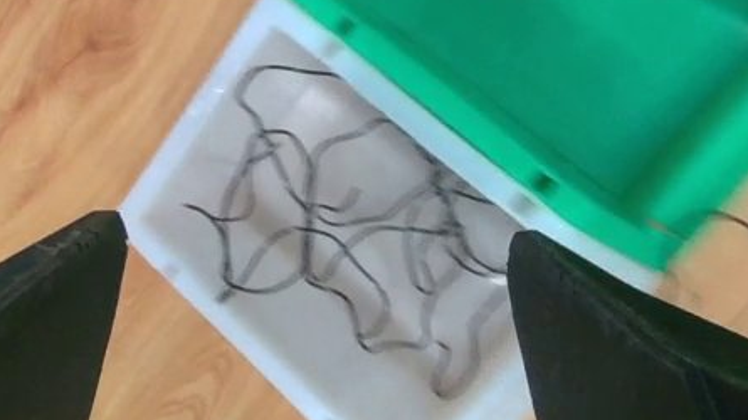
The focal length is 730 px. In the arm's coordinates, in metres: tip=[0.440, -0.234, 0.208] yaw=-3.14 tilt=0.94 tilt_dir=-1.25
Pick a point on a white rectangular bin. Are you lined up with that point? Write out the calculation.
White rectangular bin: pixel (342, 264)
Where the gripper would land if lowered vertically: (483, 189)
Offset right in the image ≈ -0.065 m
Offset up in the image ≈ -0.039 m
Image right, in the arm's axes = (cos(yaw), sin(yaw)) = (cos(-3.14), sin(-3.14)) = (-1.000, -0.002)
Image up, in the arm's axes = (-sin(yaw), cos(yaw)) = (0.002, -1.000)
Move = offset right × image right + offset up × image up = -0.065 × (-1.000, -0.002) + (-0.039) × (0.002, -1.000) = (0.065, 0.039) m
Goal = tip + move = (0.440, -0.234) + (0.065, 0.039) = (0.505, -0.195) m
Distance to move = √(0.065² + 0.039²) = 0.076 m
Lined up (within 0.02 m)? 0.076 ≥ 0.02, so no
